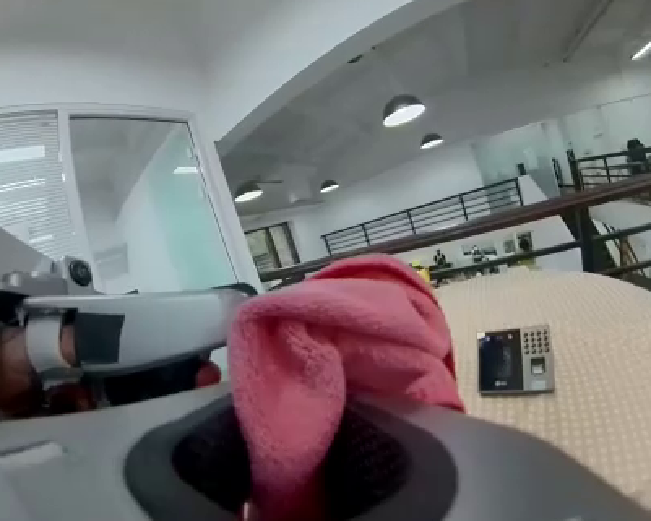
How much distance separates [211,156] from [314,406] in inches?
85.58

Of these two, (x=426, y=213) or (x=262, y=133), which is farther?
(x=426, y=213)

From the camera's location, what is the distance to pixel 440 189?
6.742 m

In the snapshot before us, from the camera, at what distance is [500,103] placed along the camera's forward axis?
5034 millimetres

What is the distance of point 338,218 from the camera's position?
8.378 meters

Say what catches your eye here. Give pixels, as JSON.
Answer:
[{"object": "round beige-clothed table", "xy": [594, 409]}, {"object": "cloth", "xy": [336, 361]}]

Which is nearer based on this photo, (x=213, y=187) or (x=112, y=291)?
(x=112, y=291)

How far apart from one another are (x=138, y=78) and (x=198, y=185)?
1021 mm

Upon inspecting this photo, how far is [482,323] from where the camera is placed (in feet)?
2.370

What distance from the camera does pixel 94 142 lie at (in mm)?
1082

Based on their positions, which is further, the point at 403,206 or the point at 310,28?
the point at 403,206

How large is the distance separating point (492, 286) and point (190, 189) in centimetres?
200.2

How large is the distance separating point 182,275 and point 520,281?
1901 millimetres

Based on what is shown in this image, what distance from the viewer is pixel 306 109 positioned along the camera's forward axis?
15.116 feet

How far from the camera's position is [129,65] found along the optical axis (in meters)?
1.224

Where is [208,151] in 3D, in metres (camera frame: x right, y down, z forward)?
(-0.958, -0.912, 1.787)

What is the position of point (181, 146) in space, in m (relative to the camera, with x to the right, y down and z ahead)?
(-1.134, -0.914, 1.636)

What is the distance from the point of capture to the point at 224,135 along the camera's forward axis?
182.2 centimetres
